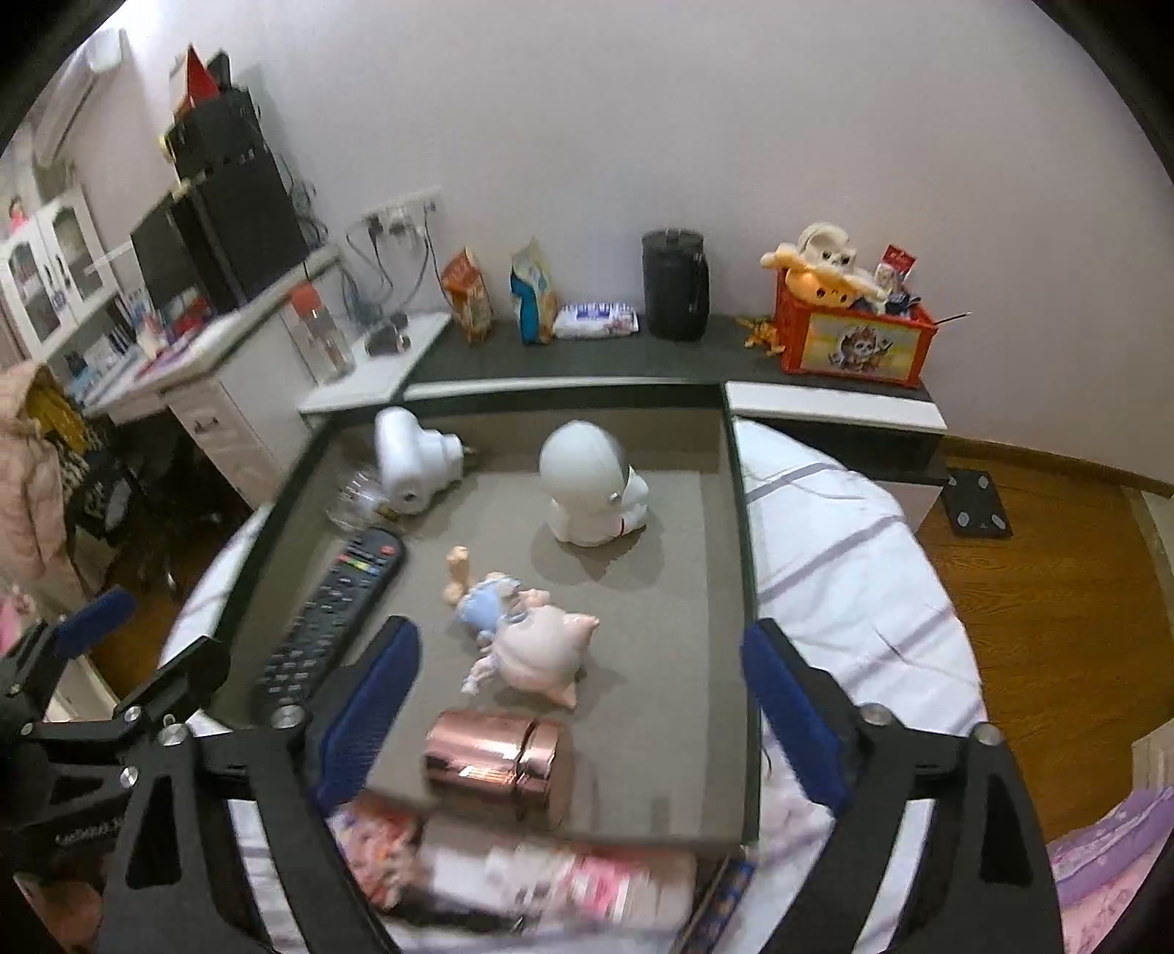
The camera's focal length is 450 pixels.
To separate the white lamp-like toy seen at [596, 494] from the black remote by inserting the gripper between them, on which side of the white lamp-like toy does it enter in the image, right or left?
left
To guard the black remote against a sideways collision with the white lamp-like toy, on which side of the black remote should a bumper go, left or right?
right
